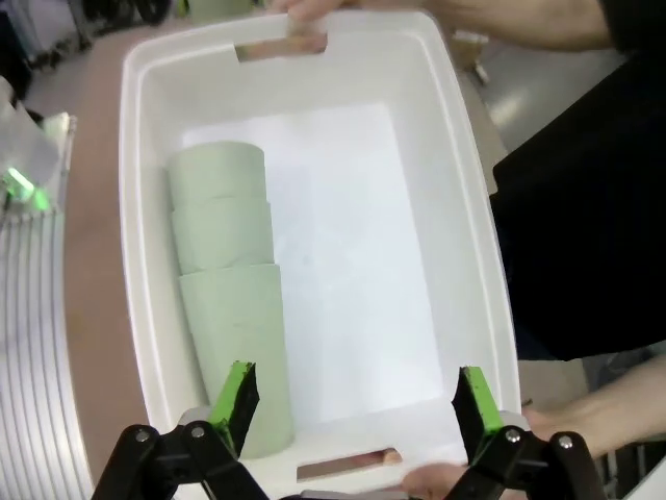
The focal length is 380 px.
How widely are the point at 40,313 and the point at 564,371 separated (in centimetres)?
193.6

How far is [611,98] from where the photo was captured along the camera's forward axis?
34.0cm

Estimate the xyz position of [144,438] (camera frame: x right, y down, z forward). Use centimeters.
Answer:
(-5.1, 4.7, 8.6)

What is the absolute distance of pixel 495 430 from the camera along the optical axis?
0.096 metres

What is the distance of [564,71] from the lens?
2405 mm

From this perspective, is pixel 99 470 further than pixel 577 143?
No

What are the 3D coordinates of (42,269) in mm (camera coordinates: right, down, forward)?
(-549, 5, 561)

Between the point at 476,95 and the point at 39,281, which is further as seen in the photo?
the point at 476,95

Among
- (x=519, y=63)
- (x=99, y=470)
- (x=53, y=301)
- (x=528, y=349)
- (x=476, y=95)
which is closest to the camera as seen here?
(x=99, y=470)

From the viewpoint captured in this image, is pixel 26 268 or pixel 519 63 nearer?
pixel 26 268

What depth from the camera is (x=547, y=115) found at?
2.127 metres

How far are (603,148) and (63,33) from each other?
8.195 feet

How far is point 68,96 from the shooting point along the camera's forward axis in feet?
4.912

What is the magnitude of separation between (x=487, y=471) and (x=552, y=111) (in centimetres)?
280.4

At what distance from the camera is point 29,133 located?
514mm

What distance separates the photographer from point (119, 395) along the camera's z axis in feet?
1.351

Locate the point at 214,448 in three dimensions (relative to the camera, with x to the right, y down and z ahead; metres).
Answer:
(-0.031, 0.048, 0.088)

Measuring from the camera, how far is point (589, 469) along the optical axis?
0.069m

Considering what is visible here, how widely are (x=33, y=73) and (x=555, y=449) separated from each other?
262.2cm

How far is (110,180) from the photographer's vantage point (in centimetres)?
49.6

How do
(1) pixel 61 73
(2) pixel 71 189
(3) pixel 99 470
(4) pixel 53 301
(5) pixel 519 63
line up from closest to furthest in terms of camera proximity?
1. (3) pixel 99 470
2. (2) pixel 71 189
3. (4) pixel 53 301
4. (1) pixel 61 73
5. (5) pixel 519 63

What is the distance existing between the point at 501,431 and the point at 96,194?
1.925 feet

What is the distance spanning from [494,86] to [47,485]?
2.771 m
